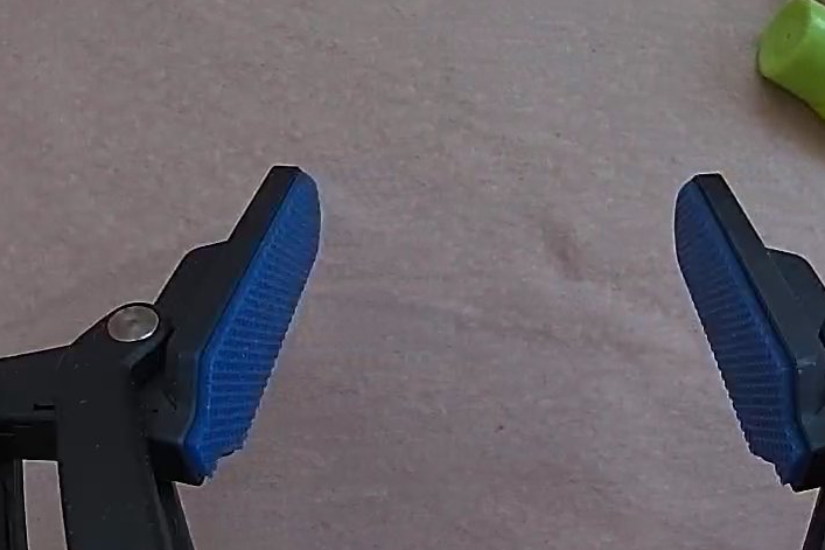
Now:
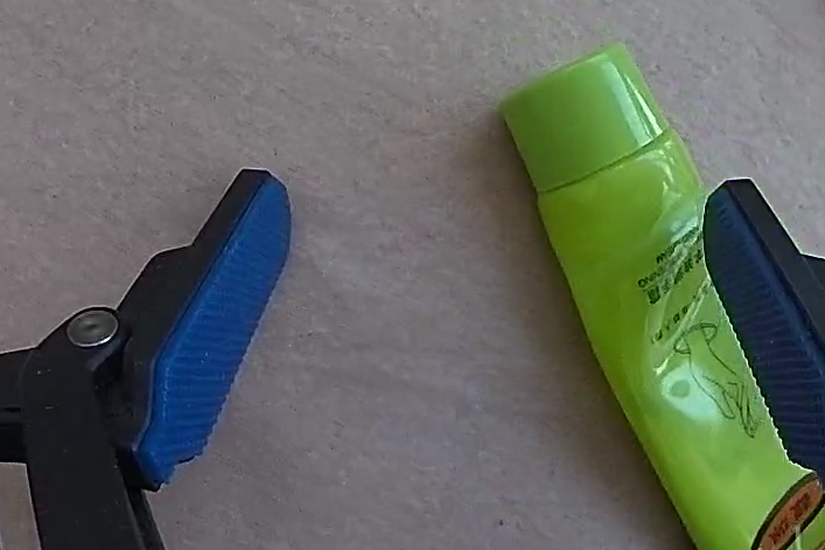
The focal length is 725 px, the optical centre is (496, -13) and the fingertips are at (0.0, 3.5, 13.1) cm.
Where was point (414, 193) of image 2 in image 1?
[406, 149]
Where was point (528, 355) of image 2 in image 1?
[514, 279]
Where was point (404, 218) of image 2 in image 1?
[399, 170]
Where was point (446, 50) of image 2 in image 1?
[424, 37]
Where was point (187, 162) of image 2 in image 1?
[221, 135]
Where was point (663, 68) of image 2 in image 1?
[611, 41]
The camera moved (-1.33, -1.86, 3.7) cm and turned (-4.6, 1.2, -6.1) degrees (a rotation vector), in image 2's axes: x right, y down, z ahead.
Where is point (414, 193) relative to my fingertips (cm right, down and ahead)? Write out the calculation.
Same point in image 1: (406, 149)
Lens distortion: small
Without the rotation = (406, 149) rotated by (4.6, -1.2, 6.1) degrees = (378, 78)
Disparity in y = 78 - 193 = -115 px
Pixels from centre = 78 - (-13) = 91 px
Depth = (focal length * move down - pixels from centre * move ahead) / disparity = (725 * (-1.86) - 91 * 3.7) / (-115) = (-1348.5 - 336.7) / (-115) = -1685.2 / (-115) = 14.7 cm
Right of the camera = (x - centre x) * depth / focal length = (414 - 496) * 14.7 / 725 = -1.7 cm
Down from the camera = (y - centre y) * depth / focal length = (193 - (-13)) * 14.7 / 725 = 4.2 cm
From the fingertips = (right, down, depth) - fingertips = (-1.7, 4.2, 14.7) - (0.0, 3.5, 13.1) = (-1.7, 0.7, 1.6) cm
Between the fingers? maybe
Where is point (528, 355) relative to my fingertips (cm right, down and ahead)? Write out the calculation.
Same point in image 1: (514, 279)
Lens distortion: too large to triangulate
Depth by eye: about 13.5 cm
Right of the camera: about 0.7 cm
Down from the camera: about 7.5 cm
From the fingertips = (right, down, depth) - fingertips = (0.7, 7.5, 13.5) - (0.0, 3.5, 13.1) = (0.7, 4.0, 0.4) cm
Between the fingers? no
